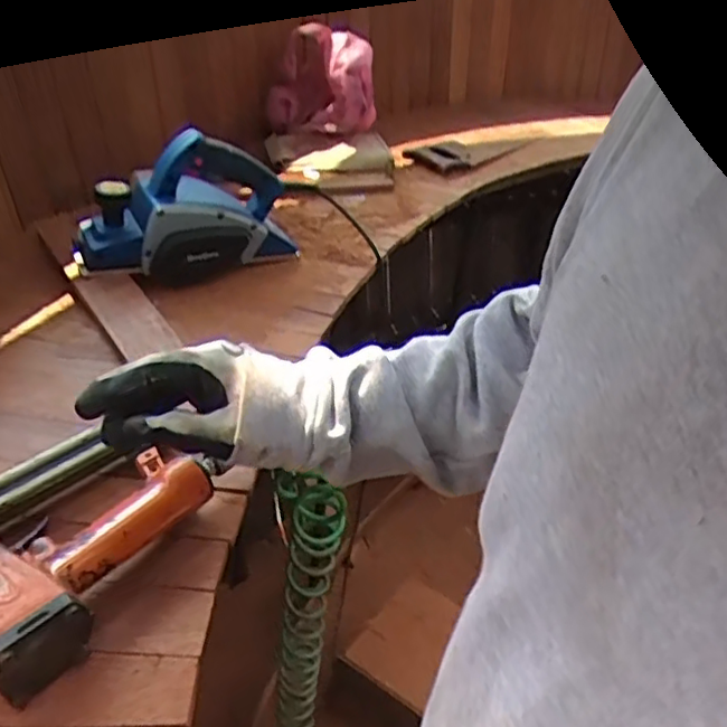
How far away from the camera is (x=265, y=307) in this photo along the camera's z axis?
87.5 centimetres

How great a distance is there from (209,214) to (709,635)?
2.626 ft

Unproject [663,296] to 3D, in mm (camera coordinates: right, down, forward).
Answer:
(99, -22, 237)

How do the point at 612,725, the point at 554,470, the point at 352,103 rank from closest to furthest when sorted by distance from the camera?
the point at 612,725, the point at 554,470, the point at 352,103

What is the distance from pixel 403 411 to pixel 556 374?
0.21 meters

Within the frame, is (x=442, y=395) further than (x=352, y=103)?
No

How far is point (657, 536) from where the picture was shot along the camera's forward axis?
0.707ft

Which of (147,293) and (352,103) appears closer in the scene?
(147,293)

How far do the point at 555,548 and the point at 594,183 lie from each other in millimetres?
167

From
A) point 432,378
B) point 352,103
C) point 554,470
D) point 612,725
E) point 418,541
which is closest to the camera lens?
point 612,725

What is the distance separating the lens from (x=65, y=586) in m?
0.47

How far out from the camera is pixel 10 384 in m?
0.70

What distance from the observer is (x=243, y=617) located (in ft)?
4.67

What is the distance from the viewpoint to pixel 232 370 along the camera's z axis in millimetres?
459

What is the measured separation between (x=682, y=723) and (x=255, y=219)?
0.82 metres

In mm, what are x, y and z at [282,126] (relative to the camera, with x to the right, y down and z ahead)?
(-153, -447, 1358)

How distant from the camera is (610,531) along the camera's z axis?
0.768ft

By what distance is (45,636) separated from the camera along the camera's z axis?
435 millimetres

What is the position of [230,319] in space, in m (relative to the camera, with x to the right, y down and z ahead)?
(-0.158, -0.053, 0.854)

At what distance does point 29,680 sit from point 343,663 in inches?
36.44

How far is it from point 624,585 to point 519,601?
0.221 feet

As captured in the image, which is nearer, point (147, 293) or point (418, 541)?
point (147, 293)

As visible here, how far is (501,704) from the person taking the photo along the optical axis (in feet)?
0.93
